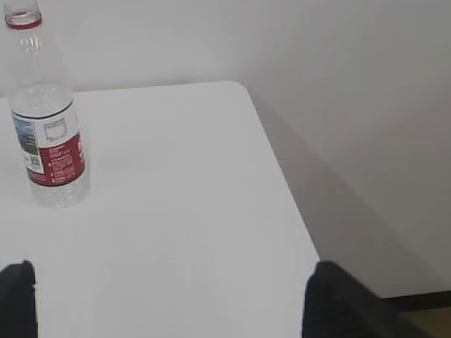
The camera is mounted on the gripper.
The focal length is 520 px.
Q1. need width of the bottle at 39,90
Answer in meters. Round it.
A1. About 0.06 meters.

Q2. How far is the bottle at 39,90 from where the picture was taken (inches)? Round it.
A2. About 19 inches.

